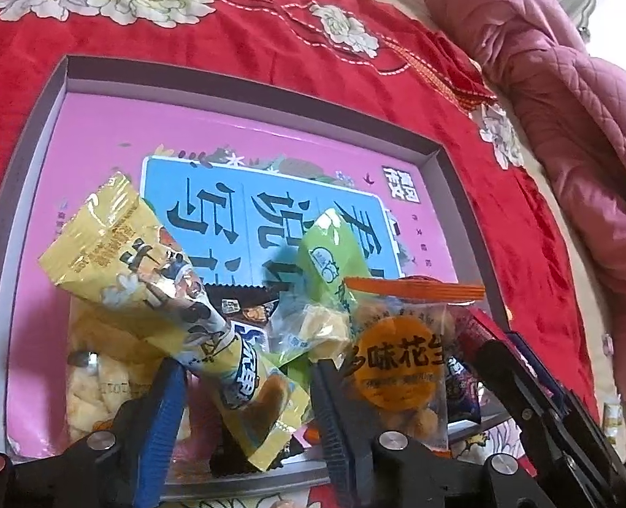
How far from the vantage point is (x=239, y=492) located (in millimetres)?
119

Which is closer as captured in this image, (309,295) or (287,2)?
(309,295)

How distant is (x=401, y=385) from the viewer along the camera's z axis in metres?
0.156

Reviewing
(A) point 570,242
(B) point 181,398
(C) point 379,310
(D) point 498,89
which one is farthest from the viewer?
(D) point 498,89

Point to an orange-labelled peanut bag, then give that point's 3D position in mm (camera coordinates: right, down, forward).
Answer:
[401, 372], at (40, 51, 157)

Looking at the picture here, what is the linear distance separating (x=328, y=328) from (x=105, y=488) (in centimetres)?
12.0

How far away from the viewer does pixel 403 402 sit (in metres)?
0.155

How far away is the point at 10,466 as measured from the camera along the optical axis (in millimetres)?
52

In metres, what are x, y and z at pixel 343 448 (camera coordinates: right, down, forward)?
(0.008, 0.044, 0.078)

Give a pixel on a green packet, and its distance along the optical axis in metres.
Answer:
(327, 268), 0.186 metres

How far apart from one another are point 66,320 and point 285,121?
195mm

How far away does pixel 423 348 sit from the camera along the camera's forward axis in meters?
0.156

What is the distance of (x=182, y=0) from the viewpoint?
277 mm

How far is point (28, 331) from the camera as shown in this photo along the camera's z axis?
12.4cm

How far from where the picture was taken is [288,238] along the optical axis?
0.711ft

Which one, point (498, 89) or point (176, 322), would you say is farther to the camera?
point (498, 89)

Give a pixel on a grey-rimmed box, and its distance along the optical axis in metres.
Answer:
(27, 194), 0.145 metres

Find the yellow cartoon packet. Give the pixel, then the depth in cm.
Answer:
(149, 298), 9.8 cm

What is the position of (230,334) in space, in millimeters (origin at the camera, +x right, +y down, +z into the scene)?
(-25, 25, 112)

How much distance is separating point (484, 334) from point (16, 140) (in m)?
0.261

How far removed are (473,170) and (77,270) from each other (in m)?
0.397
